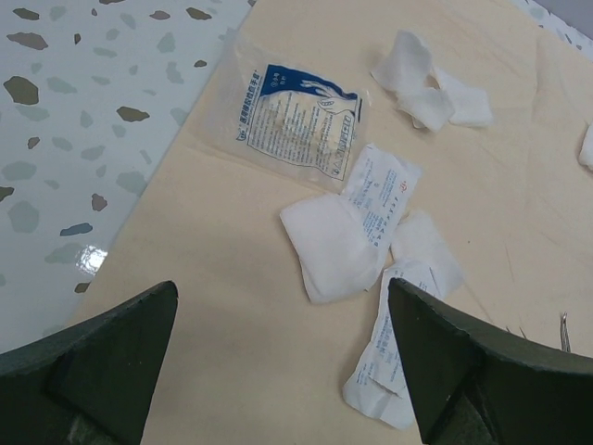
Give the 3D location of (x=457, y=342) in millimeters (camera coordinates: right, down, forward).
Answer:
(37, 28, 86)

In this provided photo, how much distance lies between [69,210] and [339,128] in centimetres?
18.9

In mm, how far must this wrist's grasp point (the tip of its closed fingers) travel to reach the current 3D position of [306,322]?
93

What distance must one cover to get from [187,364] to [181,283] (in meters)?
0.046

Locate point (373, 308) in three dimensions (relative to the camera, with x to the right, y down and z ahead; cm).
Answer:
(5.0, 5.8, 25.2)

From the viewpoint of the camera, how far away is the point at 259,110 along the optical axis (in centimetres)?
26.4

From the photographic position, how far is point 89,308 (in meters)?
0.193

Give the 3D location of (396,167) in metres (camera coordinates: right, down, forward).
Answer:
(0.076, -0.047, 0.293)

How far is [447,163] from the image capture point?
32.1cm

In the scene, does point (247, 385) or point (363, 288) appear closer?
point (247, 385)

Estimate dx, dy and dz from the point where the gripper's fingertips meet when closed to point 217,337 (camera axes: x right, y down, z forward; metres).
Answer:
(-0.042, 0.041, 0.063)

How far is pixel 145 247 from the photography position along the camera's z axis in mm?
212

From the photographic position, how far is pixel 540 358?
6.9cm

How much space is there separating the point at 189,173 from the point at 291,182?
70 millimetres

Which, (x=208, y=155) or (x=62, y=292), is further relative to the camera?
(x=208, y=155)

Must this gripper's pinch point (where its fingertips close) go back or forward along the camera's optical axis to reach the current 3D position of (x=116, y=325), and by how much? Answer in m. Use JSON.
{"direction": "back", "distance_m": 0.051}

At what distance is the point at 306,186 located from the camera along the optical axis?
26.3 centimetres

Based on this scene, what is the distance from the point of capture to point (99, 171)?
216 millimetres

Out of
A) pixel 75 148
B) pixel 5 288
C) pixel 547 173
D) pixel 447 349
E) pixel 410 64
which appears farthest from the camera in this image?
pixel 547 173

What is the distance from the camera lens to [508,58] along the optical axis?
0.409 metres

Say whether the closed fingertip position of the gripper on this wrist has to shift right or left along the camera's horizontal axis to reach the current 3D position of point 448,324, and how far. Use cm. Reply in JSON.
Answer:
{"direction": "right", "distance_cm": 4.6}

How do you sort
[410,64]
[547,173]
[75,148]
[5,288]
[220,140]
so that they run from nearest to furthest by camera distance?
[5,288] < [75,148] < [220,140] < [410,64] < [547,173]

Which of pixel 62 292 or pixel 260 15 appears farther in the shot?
pixel 260 15

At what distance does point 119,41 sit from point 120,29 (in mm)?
11

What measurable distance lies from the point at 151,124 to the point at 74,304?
120 millimetres

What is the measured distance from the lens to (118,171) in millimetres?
220
